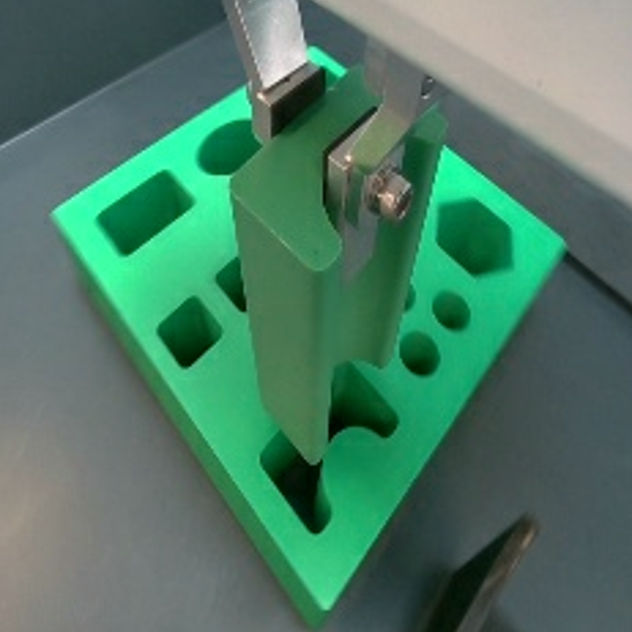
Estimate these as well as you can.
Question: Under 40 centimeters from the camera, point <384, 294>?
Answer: yes

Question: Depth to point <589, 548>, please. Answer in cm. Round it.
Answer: 24 centimeters

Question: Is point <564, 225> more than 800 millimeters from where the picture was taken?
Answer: no

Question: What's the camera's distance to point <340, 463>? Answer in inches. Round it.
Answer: 8 inches

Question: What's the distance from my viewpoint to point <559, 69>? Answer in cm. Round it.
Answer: 6 centimeters

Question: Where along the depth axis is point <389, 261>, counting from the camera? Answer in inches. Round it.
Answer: 6 inches

